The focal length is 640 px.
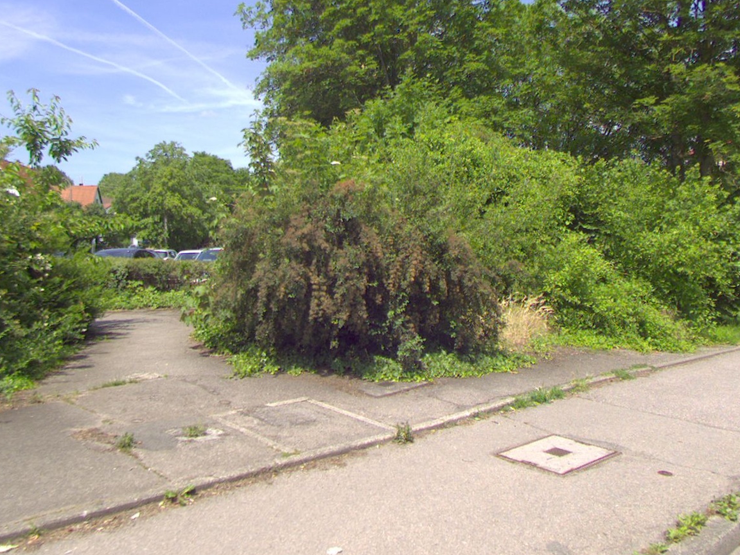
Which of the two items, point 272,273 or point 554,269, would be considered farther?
point 554,269

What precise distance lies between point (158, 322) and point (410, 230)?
255 inches

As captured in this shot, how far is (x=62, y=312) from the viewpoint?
8.42 metres

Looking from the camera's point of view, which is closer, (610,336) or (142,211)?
(610,336)

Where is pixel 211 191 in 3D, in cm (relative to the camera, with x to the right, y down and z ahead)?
(-225, -117, 885)

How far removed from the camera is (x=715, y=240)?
10005 mm

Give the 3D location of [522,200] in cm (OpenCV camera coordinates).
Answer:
(268, -132, 1157)

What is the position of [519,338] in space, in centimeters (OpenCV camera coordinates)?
(183, 72, 813)

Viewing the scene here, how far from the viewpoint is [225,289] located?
22.4ft

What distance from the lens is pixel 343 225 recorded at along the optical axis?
6.15m

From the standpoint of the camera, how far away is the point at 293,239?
571 centimetres

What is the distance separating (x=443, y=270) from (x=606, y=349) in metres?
2.84

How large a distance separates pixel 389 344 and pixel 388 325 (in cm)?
61

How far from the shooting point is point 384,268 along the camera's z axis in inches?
247

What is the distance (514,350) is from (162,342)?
454 centimetres

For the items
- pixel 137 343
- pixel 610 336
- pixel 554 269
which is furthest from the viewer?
pixel 554 269

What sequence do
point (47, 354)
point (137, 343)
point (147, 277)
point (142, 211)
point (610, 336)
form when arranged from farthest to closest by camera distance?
point (142, 211)
point (147, 277)
point (610, 336)
point (137, 343)
point (47, 354)

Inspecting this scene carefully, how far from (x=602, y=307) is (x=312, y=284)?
4786 millimetres

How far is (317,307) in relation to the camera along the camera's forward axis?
585 cm

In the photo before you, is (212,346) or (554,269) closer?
(212,346)

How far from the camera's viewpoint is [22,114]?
9.65m

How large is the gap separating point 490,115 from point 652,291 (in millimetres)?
10256

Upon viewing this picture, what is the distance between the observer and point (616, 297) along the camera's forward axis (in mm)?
9688
